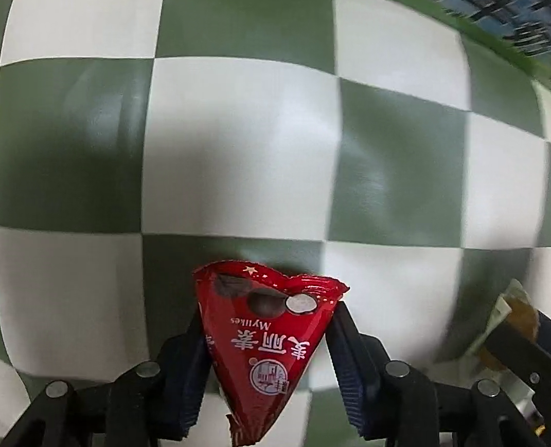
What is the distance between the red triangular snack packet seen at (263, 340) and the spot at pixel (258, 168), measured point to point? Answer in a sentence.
Measured in 3D, the distance from the red triangular snack packet seen at (263, 340) to the spot at pixel (258, 168) is 6.2 cm.

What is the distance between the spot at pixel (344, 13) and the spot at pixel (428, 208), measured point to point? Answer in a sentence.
Measured in 3D, the distance from the spot at pixel (344, 13) to the spot at pixel (428, 208) is 9.6 cm.

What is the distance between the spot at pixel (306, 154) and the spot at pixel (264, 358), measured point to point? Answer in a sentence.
Measured in 3D, the distance from the spot at pixel (306, 154) to the spot at pixel (264, 358) is 7.5 cm.

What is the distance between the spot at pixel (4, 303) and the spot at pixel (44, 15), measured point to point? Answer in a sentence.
Measured in 3D, the distance from the spot at pixel (4, 303) to the spot at pixel (44, 15) is 12.9 cm.

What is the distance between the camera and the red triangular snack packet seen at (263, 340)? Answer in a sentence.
From the viewpoint of this photo, the red triangular snack packet seen at (263, 340) is 8.6 cm away.

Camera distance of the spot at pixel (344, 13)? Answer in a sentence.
The spot at pixel (344, 13) appears at a camera distance of 11.6 cm.

